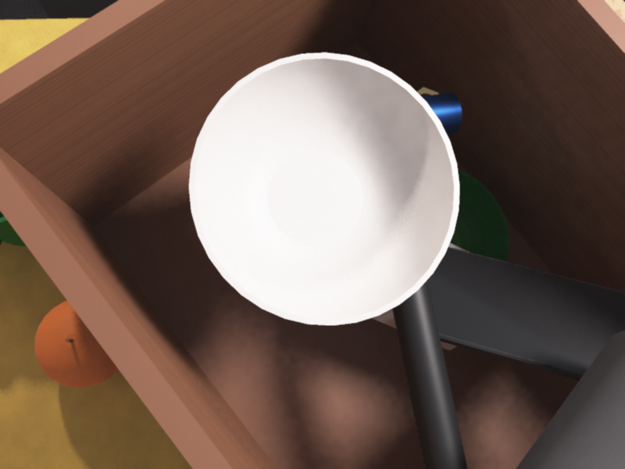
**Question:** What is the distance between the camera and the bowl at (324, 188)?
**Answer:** 36.5 centimeters

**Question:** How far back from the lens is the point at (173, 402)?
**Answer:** 25.3 centimeters

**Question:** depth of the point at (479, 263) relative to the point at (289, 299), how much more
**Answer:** 8.6 centimeters

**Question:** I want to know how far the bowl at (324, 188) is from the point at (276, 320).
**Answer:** 15.3 centimeters

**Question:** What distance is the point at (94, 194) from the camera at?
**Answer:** 42.8 centimeters

